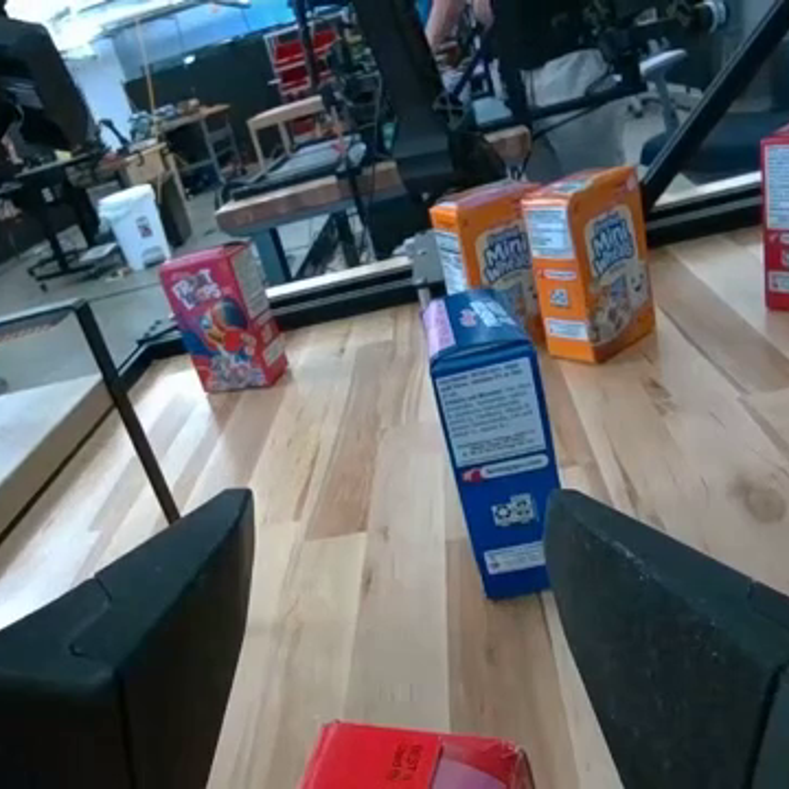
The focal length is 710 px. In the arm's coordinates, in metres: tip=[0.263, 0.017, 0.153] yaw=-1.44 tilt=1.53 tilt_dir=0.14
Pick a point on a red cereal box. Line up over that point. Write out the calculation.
Red cereal box: pixel (367, 757)
Going straight down, the gripper lands at: (468, 720)
Offset right in the picture ~ -0.019 m
Offset up in the picture ~ -0.005 m
Picture right, in the arm's axes = (cos(yaw), sin(yaw)) = (cos(-1.44), sin(-1.44)) = (0.130, -0.991)
Picture up, in the arm's axes = (-sin(yaw), cos(yaw)) = (0.991, 0.130)
Move = offset right * picture right + offset up * picture up = -0.019 * (0.130, -0.991) + (-0.005) * (0.991, 0.130) = (-0.007, 0.018) m
New position = tip + move = (0.263, 0.017) + (-0.007, 0.018) = (0.256, 0.035) m
Distance to move = sqrt((-0.007)**2 + 0.018**2) = 0.019 m
Lined up before moving (within 0.02 m)? 0.019 < 0.02, so yes
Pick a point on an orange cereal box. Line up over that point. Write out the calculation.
Orange cereal box: pixel (586, 226)
Going straight down, the gripper lands at: (468, 720)
Offset right in the picture ~ 0.138 m
Offset up in the picture ~ 0.385 m
Picture right, in the arm's axes = (cos(yaw), sin(yaw)) = (cos(-1.44), sin(-1.44)) = (0.130, -0.991)
Picture up, in the arm's axes = (-sin(yaw), cos(yaw)) = (0.991, 0.130)
Move = offset right * picture right + offset up * picture up = 0.138 * (0.130, -0.991) + 0.385 * (0.991, 0.130) = (0.399, -0.087) m
New position = tip + move = (0.263, 0.017) + (0.399, -0.087) = (0.662, -0.070) m
Distance to move = sqrt(0.399**2 + (-0.087)**2) = 0.408 m
Lined up before moving (within 0.02 m)? 0.408 >= 0.02, so no
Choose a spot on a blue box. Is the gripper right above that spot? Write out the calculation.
Blue box: pixel (483, 362)
Going straight down, the gripper lands at: (468, 720)
Offset right in the picture ~ 0.032 m
Offset up in the picture ~ 0.165 m
Picture right, in the arm's axes = (cos(yaw), sin(yaw)) = (cos(-1.44), sin(-1.44)) = (0.130, -0.991)
Picture up, in the arm's axes = (-sin(yaw), cos(yaw)) = (0.991, 0.130)
Move = offset right * picture right + offset up * picture up = 0.032 * (0.130, -0.991) + 0.165 * (0.991, 0.130) = (0.168, -0.010) m
New position = tip + move = (0.263, 0.017) + (0.168, -0.010) = (0.431, 0.007) m
Distance to move = sqrt(0.168**2 + (-0.010)**2) = 0.168 m
Lined up (within 0.02 m)? 0.168 >= 0.02, so no
